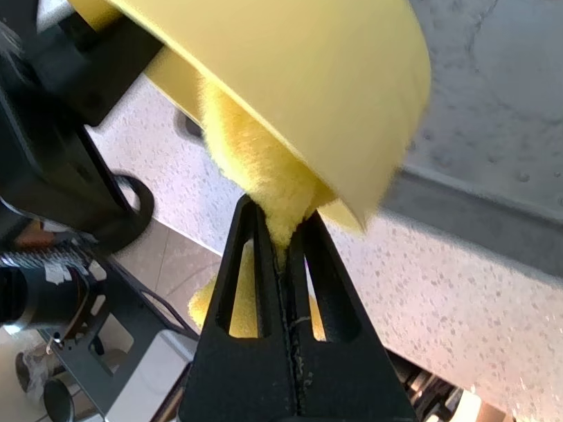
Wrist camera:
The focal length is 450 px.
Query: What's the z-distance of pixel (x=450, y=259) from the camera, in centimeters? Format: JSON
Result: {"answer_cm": 34.7}
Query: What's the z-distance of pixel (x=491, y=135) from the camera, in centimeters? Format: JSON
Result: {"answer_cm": 52.3}
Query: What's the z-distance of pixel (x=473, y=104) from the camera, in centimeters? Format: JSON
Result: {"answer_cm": 53.0}
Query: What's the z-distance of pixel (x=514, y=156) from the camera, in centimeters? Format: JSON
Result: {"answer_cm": 51.3}
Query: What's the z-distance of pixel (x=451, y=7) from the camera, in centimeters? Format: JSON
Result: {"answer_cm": 53.5}
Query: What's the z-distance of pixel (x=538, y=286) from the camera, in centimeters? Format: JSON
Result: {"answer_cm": 32.0}
